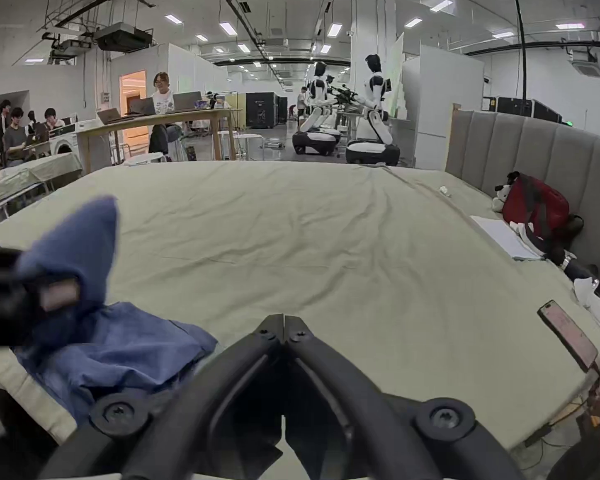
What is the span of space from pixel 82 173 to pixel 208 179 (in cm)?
181.9

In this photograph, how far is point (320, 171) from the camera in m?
0.942

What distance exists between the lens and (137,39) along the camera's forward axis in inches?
146.53

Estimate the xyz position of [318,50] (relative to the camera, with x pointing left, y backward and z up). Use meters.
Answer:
(-0.751, -6.586, 6.725)

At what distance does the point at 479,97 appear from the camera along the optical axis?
86.51 inches

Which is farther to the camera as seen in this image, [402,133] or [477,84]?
[402,133]

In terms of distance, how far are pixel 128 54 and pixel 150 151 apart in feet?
19.456

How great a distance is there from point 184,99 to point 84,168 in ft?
4.388

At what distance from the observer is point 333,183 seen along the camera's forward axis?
0.801m

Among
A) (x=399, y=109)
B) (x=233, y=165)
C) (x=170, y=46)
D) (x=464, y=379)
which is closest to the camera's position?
(x=464, y=379)

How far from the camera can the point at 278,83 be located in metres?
7.029

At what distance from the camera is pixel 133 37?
3.567 meters

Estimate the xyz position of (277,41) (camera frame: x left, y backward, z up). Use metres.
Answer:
(0.723, -6.372, 7.054)

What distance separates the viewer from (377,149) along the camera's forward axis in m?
2.725

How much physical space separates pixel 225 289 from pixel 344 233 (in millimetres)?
274

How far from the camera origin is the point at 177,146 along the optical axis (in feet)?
8.452

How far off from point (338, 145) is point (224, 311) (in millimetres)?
4082

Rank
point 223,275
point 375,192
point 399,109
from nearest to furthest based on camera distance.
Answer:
point 223,275 < point 375,192 < point 399,109

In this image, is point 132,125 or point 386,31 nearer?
point 132,125

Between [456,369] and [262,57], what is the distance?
369.40 inches

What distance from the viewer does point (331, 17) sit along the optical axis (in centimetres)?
496.6

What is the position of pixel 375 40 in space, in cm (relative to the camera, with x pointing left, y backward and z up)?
(-191.0, -411.5, 472.2)

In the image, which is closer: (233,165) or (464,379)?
(464,379)
